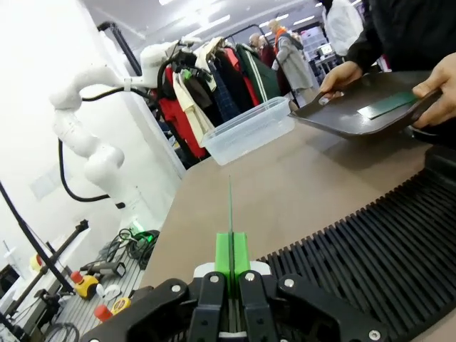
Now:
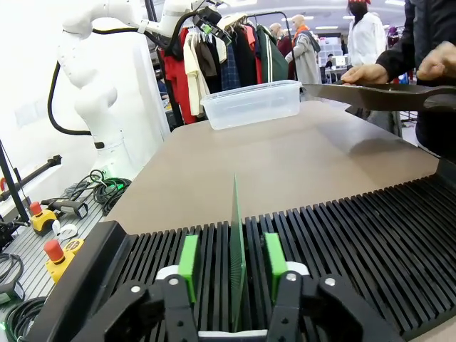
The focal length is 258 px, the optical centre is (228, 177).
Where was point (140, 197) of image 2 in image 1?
[168, 253]
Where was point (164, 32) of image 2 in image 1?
[148, 84]
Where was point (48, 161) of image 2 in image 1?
[76, 227]
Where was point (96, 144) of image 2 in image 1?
[117, 205]
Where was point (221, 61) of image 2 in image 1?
[212, 90]
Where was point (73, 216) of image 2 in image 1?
[113, 276]
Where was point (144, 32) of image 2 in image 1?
[131, 89]
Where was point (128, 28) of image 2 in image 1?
[114, 89]
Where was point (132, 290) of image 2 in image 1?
on the gripper
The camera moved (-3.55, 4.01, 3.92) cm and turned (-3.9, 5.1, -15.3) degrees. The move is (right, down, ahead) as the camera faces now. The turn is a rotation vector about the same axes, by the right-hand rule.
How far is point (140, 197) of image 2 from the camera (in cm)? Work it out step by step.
Match in image 1: (168, 253)
Lens distortion: too large to triangulate
Depth by eye: about 45.6 cm
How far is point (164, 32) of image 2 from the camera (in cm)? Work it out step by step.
Match in image 1: (148, 84)
Lens distortion: too large to triangulate
Depth by eye: about 89.1 cm
